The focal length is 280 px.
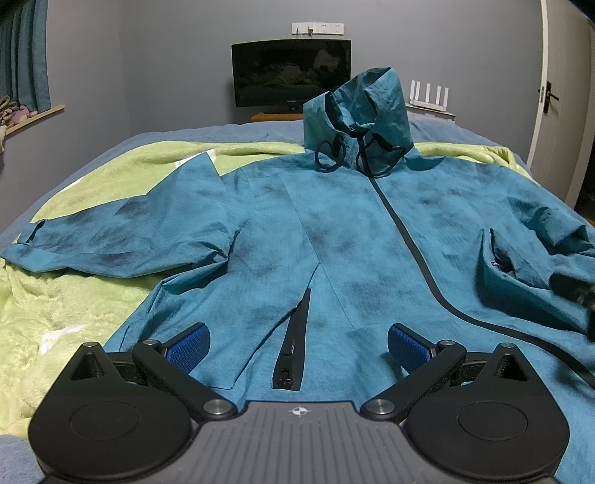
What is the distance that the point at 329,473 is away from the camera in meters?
0.041

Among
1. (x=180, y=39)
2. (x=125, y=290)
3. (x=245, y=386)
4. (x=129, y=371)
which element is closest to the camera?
(x=129, y=371)

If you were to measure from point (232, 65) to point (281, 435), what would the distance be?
2614 mm

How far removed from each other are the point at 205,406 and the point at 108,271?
0.369 meters

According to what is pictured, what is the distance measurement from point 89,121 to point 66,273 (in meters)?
2.231

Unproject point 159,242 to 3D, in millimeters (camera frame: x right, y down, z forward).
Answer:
(-207, -30, 369)

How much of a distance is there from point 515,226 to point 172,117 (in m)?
2.776

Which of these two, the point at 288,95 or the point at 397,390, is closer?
the point at 397,390

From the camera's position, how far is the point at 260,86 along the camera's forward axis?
1892 millimetres

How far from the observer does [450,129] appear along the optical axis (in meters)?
0.946

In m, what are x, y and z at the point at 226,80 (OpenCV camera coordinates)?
(-0.650, -1.595, 1.994)

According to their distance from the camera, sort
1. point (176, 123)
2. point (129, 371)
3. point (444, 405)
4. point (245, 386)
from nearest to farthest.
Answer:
point (444, 405) < point (129, 371) < point (245, 386) < point (176, 123)

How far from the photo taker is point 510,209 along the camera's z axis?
44.3cm

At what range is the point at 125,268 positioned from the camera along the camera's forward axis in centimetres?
33.7

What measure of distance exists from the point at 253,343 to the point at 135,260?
23.9 centimetres

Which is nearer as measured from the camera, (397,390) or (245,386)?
(397,390)

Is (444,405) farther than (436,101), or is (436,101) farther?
(436,101)

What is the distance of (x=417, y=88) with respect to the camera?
6.127 feet

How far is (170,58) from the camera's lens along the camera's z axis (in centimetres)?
182.9

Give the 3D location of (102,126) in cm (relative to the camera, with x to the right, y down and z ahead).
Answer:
(-176.7, -121.9, 178.2)

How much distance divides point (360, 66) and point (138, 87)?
210.7 cm

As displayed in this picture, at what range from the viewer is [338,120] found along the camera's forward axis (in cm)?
69.6

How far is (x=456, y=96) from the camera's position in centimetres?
181.1
